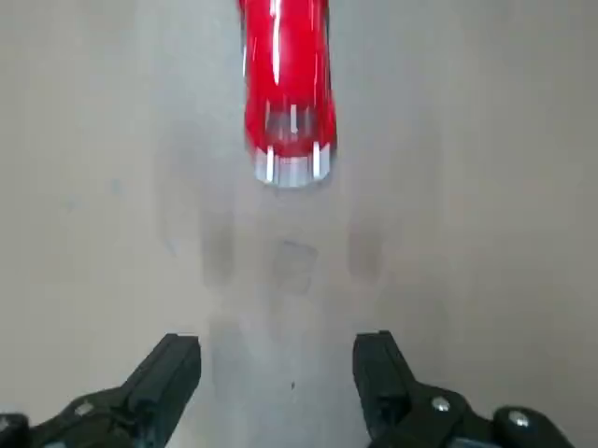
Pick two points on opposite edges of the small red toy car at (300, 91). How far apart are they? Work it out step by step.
Actual span: about 4.1 cm
Edge pixels: (247, 94), (331, 90)
Span in pixels = sqrt((331 - 247)^2 + (94 - 90)^2) = 84 px
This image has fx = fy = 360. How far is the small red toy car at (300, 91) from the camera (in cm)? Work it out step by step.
Depth = focal length * actual span / span in pixels = 360 * 4.1 / 84 = 17.6 cm
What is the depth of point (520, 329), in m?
0.211
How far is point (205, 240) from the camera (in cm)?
20.3
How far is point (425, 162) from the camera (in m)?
0.201
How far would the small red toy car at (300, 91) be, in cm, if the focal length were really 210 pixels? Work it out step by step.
Depth = focal length * actual span / span in pixels = 210 * 4.1 / 84 = 10.2 cm
